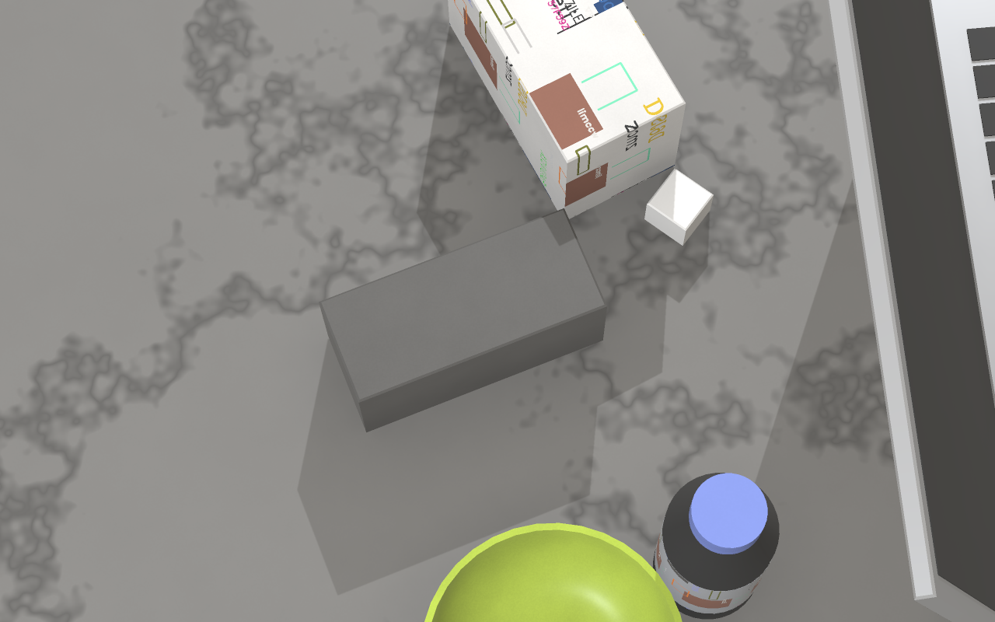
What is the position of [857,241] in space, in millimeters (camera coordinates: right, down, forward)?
(166, -32, 1035)

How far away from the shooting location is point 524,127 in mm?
1019

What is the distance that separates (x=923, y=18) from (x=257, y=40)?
0.312m

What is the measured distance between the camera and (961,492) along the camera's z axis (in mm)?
872

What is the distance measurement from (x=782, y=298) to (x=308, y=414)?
222 millimetres

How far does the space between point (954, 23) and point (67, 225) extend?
1.395 ft

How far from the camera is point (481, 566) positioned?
0.969 meters

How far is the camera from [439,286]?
0.975 meters

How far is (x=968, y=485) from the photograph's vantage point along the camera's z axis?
0.889 m

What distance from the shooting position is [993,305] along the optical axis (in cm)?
101.3

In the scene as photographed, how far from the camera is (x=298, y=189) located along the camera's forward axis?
104.6 cm

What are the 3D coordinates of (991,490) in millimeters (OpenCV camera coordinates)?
(206, 75, 938)

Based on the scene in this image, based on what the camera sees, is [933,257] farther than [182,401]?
No

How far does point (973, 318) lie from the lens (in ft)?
3.230

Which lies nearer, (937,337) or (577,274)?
(937,337)

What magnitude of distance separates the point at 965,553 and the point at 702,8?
330mm

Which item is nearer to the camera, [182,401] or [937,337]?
[937,337]
